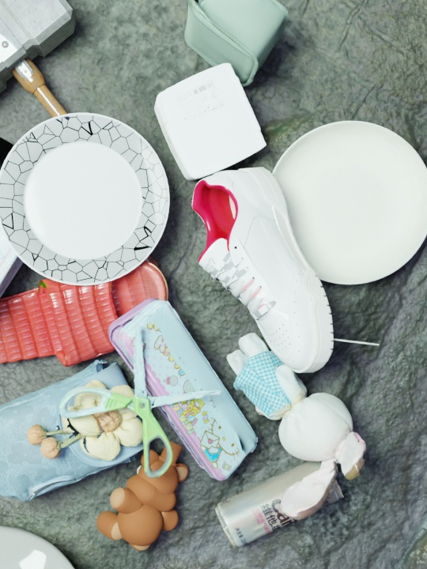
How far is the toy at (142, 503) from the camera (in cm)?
83.4
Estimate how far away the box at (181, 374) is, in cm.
80.2
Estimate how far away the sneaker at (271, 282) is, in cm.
76.7
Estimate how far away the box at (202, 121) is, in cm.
83.5
